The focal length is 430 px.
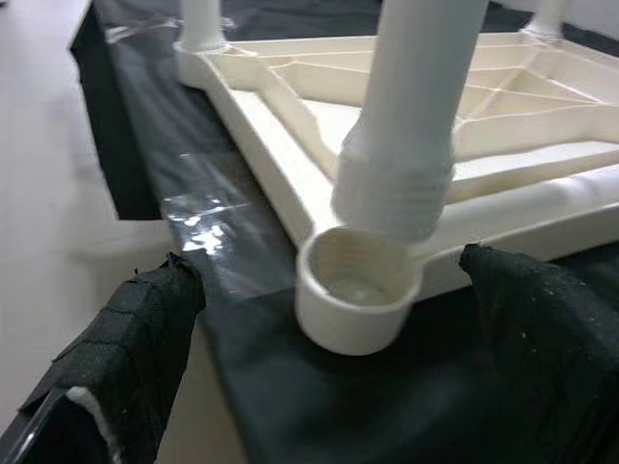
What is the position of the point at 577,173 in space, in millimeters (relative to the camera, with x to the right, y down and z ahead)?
(176, -38, 276)

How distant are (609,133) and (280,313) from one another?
34.3 centimetres

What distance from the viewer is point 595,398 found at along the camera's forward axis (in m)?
0.06

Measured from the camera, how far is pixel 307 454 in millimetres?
155

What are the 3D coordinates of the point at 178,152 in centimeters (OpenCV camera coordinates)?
(-9.9, -6.0, 31.9)

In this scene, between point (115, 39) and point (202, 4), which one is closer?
point (202, 4)

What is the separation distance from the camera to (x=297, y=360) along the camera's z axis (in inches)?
7.20

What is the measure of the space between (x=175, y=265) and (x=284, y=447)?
0.10 metres

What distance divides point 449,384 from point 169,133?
277 millimetres

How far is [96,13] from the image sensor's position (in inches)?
25.19

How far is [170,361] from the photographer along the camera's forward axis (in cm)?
8.1

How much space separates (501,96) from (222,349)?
33.1cm

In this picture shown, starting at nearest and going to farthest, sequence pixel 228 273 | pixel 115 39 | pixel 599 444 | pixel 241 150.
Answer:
1. pixel 599 444
2. pixel 228 273
3. pixel 241 150
4. pixel 115 39

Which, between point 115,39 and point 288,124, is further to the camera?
point 115,39

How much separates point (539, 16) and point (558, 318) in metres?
0.68

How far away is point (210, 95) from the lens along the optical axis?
0.40m

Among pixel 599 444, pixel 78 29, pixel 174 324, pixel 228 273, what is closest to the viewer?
pixel 599 444

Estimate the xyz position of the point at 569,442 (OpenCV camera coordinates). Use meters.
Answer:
(0.041, 0.033, 0.066)

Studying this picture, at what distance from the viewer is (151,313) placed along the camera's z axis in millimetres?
75

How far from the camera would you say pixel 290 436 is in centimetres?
16.0

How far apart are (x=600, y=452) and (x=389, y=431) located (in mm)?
111

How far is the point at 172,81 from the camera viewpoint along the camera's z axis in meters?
0.42

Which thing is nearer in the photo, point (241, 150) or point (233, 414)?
point (233, 414)
